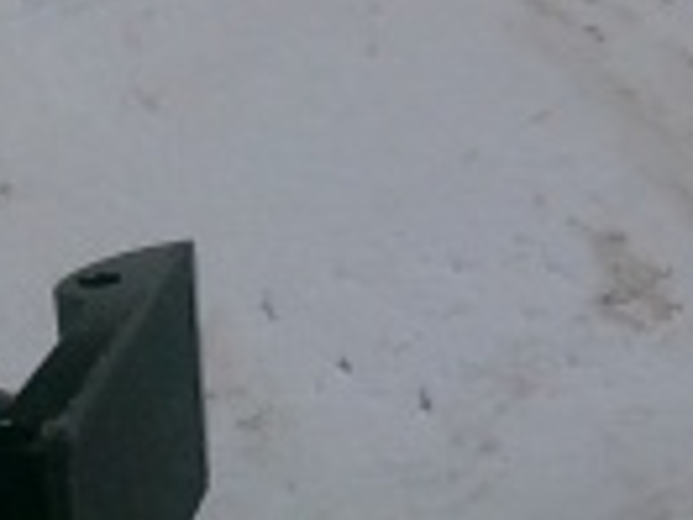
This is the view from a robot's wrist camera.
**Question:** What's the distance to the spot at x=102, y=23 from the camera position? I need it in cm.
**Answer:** Somewhere near 23.3 cm.

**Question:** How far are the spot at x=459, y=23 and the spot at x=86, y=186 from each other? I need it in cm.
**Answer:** They're about 8.6 cm apart.

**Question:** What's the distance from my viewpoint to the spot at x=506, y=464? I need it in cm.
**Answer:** 16.8 cm or so.

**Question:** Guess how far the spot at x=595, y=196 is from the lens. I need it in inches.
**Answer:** The camera is 8.1 in from the spot at x=595, y=196.

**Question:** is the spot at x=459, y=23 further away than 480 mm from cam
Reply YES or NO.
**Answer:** NO

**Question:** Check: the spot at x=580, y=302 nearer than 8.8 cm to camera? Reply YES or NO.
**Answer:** NO

